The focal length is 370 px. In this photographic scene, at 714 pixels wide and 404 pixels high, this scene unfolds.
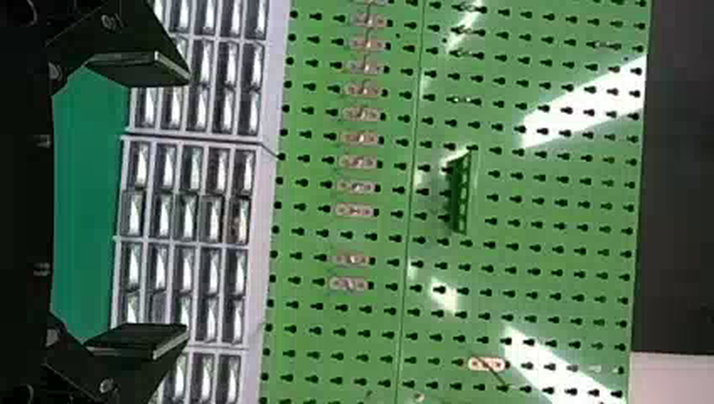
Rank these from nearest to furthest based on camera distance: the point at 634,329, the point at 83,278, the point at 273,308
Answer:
the point at 83,278 < the point at 273,308 < the point at 634,329

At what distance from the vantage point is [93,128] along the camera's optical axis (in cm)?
52.9

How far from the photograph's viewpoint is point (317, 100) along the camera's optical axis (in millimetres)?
750

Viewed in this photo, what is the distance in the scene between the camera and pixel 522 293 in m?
0.759

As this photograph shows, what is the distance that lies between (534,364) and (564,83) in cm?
60.0

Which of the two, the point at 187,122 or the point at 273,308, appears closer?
the point at 187,122

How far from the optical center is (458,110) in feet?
2.499

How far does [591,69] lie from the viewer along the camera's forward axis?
783mm

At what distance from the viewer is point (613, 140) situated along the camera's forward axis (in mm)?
774

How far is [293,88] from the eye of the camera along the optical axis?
749 mm

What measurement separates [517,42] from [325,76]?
1.364ft

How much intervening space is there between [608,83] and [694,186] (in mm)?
345

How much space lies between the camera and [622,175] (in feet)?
2.534

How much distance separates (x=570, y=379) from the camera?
760 millimetres

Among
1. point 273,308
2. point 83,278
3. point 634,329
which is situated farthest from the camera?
point 634,329

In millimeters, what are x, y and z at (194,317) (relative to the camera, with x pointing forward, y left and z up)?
(579, 263, -179)

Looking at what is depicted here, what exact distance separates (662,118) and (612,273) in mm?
403

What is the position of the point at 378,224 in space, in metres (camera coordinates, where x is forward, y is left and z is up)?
(0.749, -0.040, -0.039)

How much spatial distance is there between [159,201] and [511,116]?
691 millimetres

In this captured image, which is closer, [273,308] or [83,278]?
[83,278]

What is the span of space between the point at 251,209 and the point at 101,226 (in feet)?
0.747

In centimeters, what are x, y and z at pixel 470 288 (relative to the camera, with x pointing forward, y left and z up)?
(75.4, -23.2, -17.3)

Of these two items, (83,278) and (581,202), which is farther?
(581,202)
